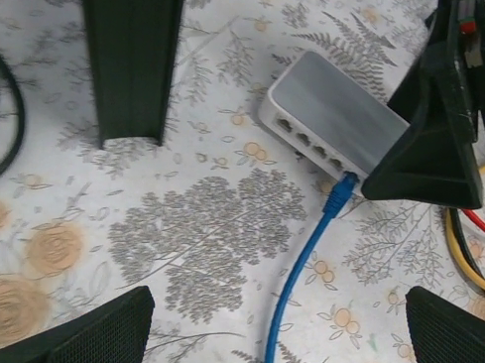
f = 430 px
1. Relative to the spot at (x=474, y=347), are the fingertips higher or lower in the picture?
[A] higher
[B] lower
[A] higher
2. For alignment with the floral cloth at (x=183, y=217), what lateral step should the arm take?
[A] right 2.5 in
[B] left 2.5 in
[B] left 2.5 in
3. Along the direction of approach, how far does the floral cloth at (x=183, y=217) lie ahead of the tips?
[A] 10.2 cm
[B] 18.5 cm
[A] 10.2 cm
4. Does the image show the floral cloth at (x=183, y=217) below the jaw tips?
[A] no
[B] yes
[A] no
